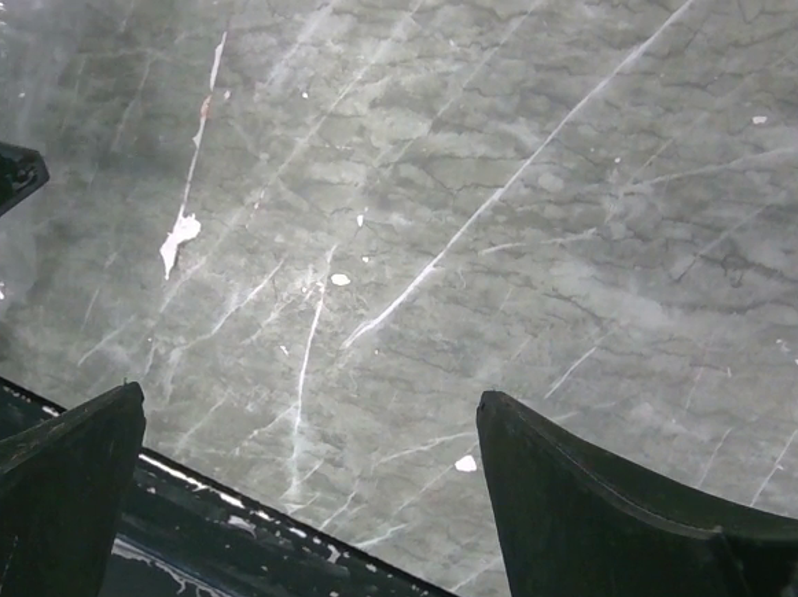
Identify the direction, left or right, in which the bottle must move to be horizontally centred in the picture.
right

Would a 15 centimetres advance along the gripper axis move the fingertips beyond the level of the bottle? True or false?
False

